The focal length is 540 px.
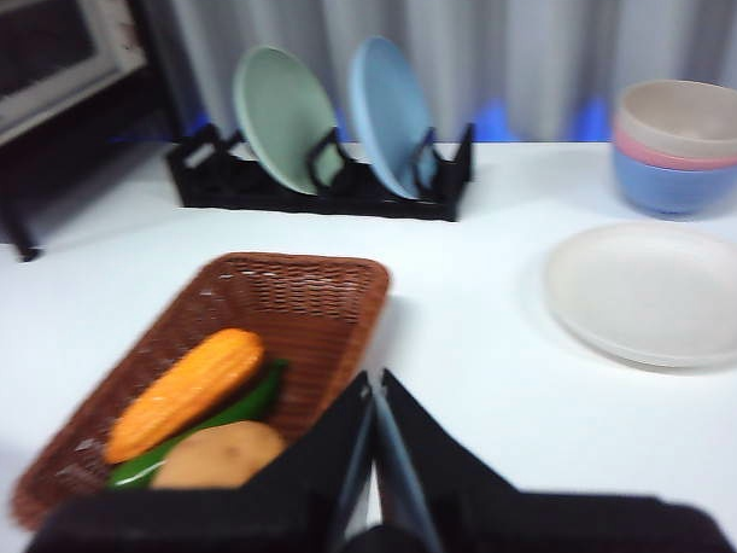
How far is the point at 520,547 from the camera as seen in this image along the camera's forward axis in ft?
0.17

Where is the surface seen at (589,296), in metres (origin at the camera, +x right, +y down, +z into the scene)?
(0.212, 0.019, 0.522)

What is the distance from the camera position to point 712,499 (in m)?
0.36

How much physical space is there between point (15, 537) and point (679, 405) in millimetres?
505

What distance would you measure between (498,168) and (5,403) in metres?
0.64

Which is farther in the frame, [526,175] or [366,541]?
[526,175]

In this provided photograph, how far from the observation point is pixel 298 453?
90 mm

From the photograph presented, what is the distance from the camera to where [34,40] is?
68.7cm

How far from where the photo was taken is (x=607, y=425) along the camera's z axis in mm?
411

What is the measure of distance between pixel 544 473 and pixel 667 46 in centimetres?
58.3

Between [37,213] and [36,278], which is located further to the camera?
[37,213]

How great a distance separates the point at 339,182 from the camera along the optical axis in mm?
727

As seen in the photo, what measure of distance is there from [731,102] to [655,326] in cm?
29.7

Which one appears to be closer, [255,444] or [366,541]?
[366,541]

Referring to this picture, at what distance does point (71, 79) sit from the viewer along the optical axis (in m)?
0.75

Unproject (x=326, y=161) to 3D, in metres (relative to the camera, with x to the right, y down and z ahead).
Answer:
(-0.058, -0.159, 0.749)

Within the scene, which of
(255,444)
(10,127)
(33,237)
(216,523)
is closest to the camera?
(216,523)

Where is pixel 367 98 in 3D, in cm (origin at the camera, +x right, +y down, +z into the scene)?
(-0.1, -19.9, 60.9)

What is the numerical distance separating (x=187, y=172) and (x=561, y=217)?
19.54 inches

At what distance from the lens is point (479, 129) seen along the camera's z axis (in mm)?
842

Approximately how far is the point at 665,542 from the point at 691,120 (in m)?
0.69

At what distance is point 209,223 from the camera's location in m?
0.73

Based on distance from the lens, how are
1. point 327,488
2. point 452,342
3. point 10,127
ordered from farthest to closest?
point 10,127
point 452,342
point 327,488
